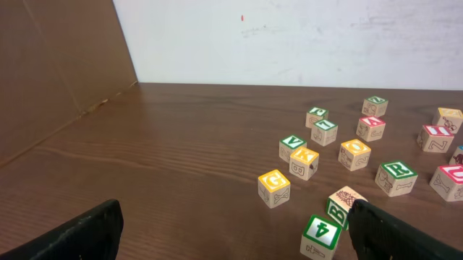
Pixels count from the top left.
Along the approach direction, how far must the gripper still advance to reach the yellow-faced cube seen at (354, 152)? 20.6 centimeters
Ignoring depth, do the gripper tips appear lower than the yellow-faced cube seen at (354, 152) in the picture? yes
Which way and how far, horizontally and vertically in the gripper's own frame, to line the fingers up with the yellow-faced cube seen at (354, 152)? right 16.8 centimeters, then down 9.6 centimeters
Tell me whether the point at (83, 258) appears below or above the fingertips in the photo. below
